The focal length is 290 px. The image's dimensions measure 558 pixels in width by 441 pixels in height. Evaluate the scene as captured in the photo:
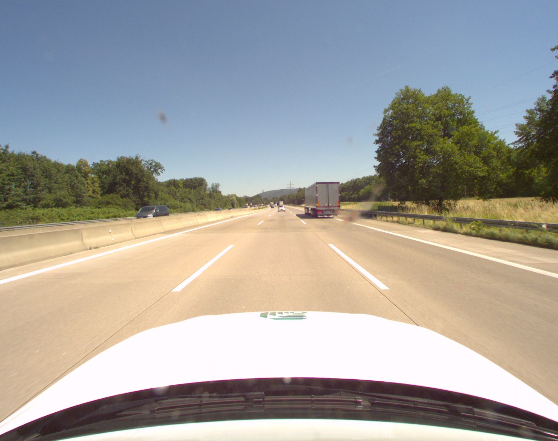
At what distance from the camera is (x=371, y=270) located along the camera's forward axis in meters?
6.73

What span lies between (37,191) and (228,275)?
239 ft

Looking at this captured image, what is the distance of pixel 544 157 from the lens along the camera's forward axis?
25.1m

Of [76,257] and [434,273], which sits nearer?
[434,273]

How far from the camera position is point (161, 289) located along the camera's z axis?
547 cm

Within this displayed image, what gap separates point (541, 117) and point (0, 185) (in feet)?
255

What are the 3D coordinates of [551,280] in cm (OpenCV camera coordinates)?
(521, 112, 560)

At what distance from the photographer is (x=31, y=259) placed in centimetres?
829

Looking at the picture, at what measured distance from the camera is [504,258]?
25.1ft

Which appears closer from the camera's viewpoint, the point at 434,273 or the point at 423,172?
the point at 434,273

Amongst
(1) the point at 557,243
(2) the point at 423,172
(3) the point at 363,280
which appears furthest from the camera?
(2) the point at 423,172

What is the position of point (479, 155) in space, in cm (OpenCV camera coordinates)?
(1827, -586, 2603)

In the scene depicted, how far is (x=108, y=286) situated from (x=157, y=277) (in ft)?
3.11

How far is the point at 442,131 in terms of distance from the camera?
3036 cm

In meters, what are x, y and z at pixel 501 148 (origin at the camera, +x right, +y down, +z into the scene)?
(19.78, -6.29, 25.29)

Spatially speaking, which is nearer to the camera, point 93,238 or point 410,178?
point 93,238

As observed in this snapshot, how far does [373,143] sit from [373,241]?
23222 mm

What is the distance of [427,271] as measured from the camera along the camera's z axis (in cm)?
646

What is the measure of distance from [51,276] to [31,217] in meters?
40.0

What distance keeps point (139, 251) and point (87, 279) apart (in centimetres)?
394

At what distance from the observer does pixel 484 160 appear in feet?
83.6

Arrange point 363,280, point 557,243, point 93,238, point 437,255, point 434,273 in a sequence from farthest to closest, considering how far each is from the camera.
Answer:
point 93,238 → point 557,243 → point 437,255 → point 434,273 → point 363,280

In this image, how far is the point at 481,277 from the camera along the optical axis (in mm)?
5902
